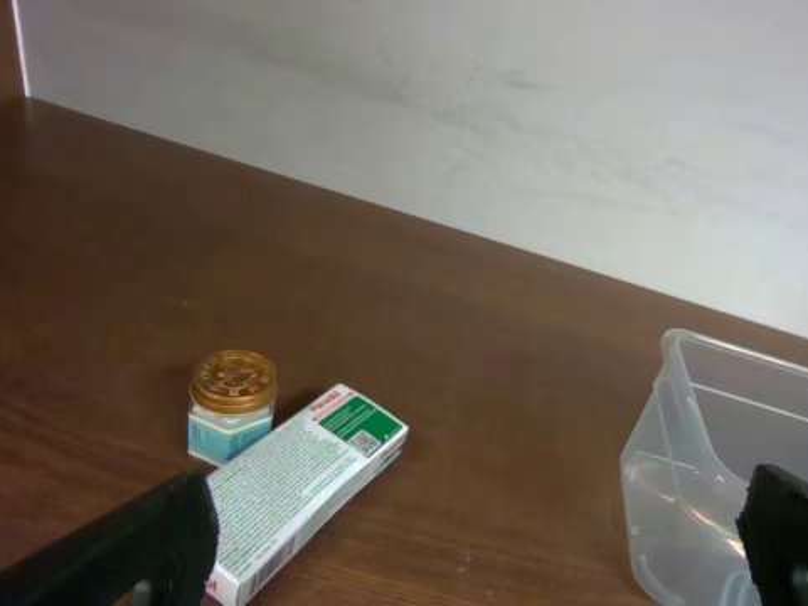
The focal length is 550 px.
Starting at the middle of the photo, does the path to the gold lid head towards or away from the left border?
Towards.
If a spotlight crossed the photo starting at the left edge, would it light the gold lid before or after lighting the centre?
Before.
